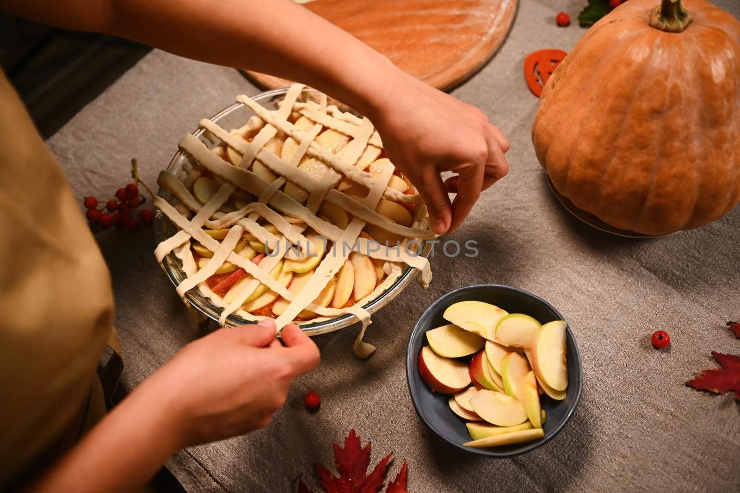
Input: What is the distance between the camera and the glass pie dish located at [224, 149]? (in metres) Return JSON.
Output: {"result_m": 0.722}
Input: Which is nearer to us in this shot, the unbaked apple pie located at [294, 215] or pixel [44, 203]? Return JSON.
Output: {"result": "pixel [44, 203]"}
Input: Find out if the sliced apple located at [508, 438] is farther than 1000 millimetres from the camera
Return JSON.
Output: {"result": false}
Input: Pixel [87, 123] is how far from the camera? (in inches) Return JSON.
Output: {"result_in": 34.6}
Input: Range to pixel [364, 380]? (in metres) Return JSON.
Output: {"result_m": 0.685}
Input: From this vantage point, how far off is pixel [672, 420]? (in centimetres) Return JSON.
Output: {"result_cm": 64.5}
